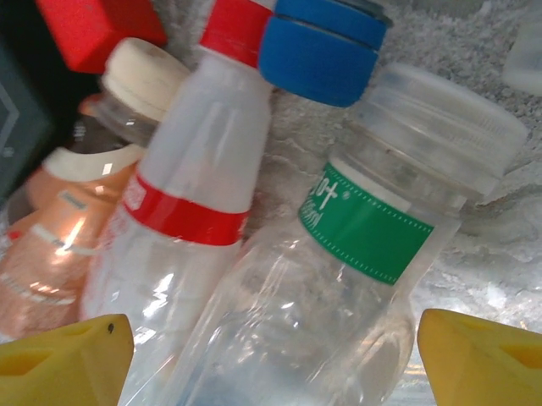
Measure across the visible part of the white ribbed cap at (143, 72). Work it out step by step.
True size ~ 2.4 cm
Endpoints: (126, 104), (158, 48)
Size in pixels = sqrt((158 - 126)**2 + (104 - 48)**2) = 64 px
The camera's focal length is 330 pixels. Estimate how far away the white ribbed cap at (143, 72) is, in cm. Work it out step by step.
Distance from the camera = focal length * true size / size in pixels = 330 * 2.4 / 64 = 12.4 cm
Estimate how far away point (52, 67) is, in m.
0.134
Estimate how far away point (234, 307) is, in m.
0.109
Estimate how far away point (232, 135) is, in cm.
10.3
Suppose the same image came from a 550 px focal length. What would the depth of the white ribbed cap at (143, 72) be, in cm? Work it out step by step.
Distance from the camera = focal length * true size / size in pixels = 550 * 2.4 / 64 = 20.6 cm
